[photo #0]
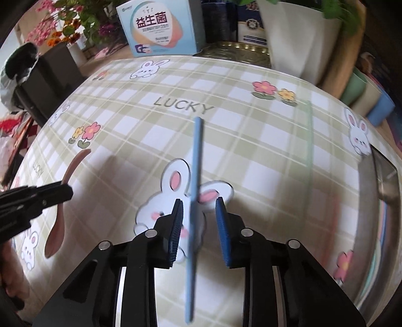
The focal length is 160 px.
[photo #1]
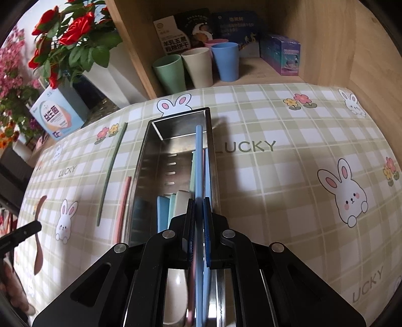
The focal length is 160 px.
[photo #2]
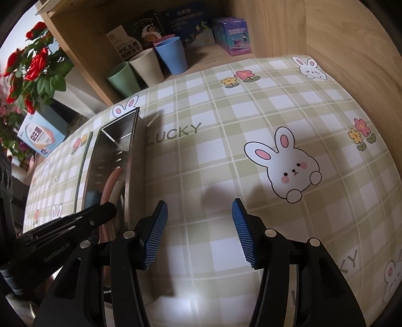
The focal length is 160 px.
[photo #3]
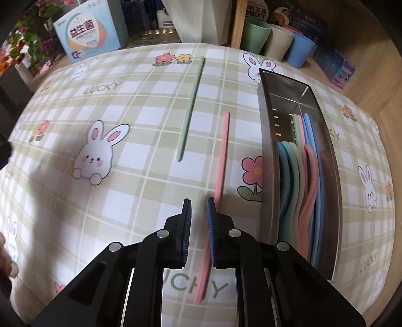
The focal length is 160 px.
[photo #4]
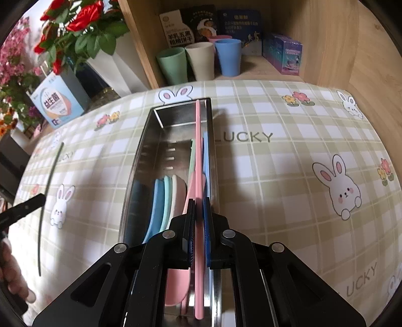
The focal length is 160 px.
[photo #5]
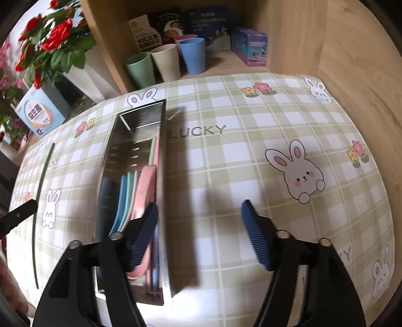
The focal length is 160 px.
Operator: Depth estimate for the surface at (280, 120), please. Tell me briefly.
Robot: Close to 235 millimetres.
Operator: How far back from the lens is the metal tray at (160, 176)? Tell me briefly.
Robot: Around 166 millimetres.
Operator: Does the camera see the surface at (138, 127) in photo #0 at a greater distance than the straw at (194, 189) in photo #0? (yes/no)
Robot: yes
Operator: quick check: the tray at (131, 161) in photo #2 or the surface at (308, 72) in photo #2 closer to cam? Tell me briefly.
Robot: Going with the tray at (131, 161) in photo #2.
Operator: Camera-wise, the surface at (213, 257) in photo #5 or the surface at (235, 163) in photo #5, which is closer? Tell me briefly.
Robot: Should be the surface at (213, 257) in photo #5.
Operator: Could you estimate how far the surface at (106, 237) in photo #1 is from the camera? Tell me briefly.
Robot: Close to 176 millimetres.
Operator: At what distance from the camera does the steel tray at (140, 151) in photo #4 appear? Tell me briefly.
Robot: Estimated at 182 millimetres.
